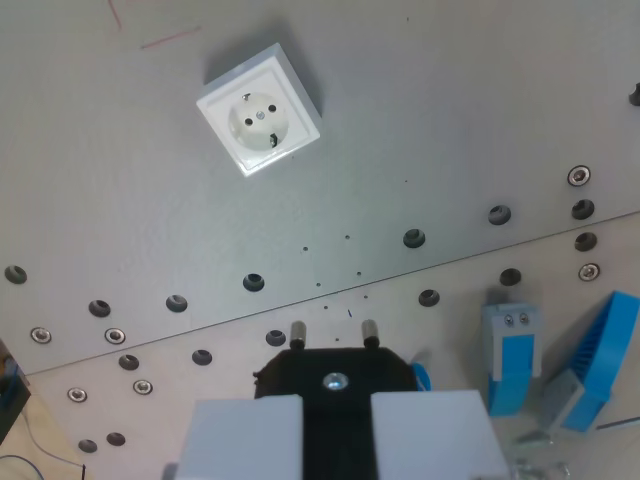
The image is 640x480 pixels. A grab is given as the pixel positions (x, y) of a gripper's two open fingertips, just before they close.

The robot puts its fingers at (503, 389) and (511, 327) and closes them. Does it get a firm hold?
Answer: No

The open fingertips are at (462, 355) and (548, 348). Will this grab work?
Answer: Yes

